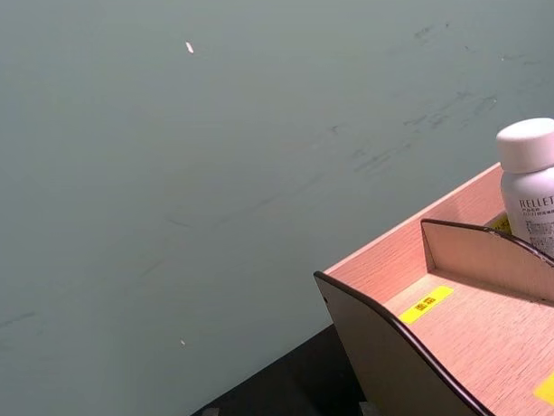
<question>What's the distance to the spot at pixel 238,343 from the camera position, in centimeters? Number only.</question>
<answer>42.1</answer>
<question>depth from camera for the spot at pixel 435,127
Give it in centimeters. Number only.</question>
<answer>44.0</answer>
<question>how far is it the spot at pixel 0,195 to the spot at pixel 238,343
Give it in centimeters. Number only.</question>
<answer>28.4</answer>
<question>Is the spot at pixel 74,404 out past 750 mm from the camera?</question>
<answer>No.</answer>
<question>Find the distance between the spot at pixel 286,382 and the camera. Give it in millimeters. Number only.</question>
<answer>387</answer>
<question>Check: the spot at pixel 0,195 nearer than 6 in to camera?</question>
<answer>No.</answer>
